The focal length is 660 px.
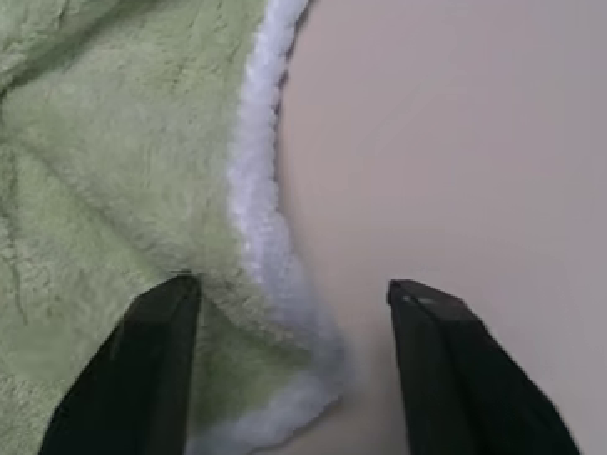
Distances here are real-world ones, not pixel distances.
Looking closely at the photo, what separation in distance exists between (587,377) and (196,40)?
12.5 centimetres

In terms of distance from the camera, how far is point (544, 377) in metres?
0.166

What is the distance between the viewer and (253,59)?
15.4cm

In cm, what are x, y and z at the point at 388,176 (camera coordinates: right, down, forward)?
(2.0, -1.2, 16.3)

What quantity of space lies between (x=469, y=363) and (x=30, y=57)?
106 mm

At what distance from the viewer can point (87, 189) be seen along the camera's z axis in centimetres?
13.5

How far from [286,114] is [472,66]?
5.1 cm

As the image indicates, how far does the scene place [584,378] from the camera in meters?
0.169

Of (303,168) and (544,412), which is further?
(303,168)

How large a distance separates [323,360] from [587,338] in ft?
0.224

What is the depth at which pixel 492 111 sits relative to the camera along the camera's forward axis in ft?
0.568

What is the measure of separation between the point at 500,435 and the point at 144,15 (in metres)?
0.118

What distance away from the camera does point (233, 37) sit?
6.13 inches

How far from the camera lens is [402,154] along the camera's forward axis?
16.5 cm

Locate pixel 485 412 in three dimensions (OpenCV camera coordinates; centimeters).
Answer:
(2.3, 2.4, 8.6)

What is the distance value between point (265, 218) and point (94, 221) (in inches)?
1.47

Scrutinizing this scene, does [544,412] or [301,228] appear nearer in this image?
[544,412]

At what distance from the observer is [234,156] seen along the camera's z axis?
0.466 feet

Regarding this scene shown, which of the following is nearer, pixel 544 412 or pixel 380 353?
pixel 544 412

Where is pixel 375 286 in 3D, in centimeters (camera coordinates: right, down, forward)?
(1.7, 1.4, 15.8)

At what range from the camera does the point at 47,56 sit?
0.137 metres
